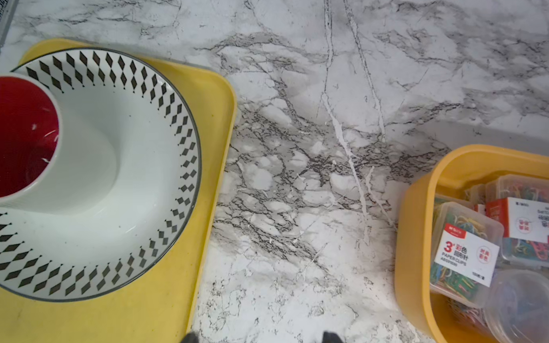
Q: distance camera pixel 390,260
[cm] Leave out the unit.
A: 26.3
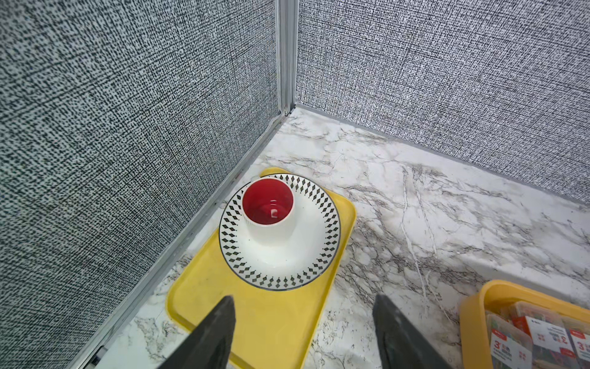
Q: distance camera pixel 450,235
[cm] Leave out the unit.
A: 39.8
